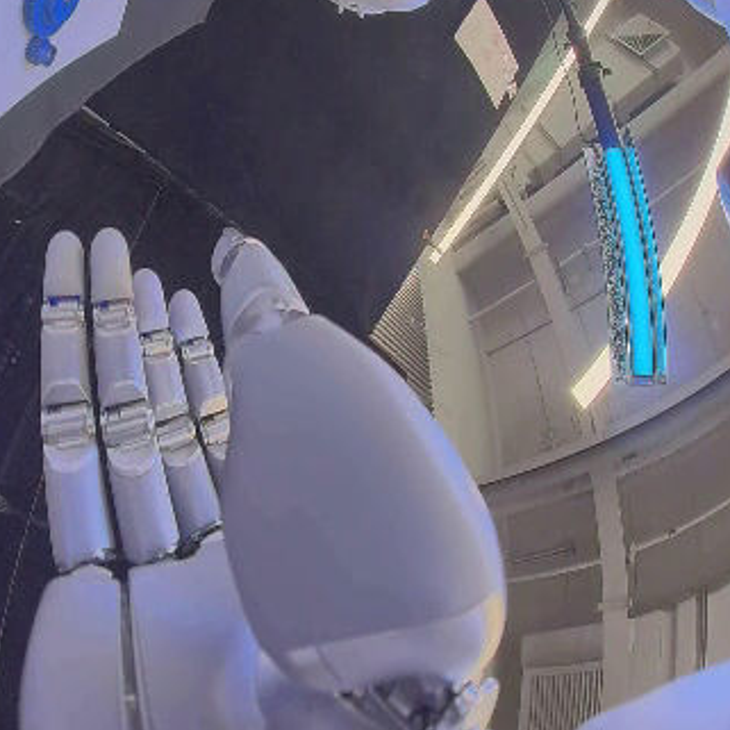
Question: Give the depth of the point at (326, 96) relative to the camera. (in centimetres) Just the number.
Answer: 80.1

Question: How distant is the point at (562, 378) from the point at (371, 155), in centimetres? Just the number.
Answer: 218.1

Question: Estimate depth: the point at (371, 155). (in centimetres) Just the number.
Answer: 94.5

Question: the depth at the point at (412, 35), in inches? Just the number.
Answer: 31.5

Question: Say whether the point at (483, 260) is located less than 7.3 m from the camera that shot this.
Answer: yes

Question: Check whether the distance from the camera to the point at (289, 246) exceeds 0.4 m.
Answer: yes

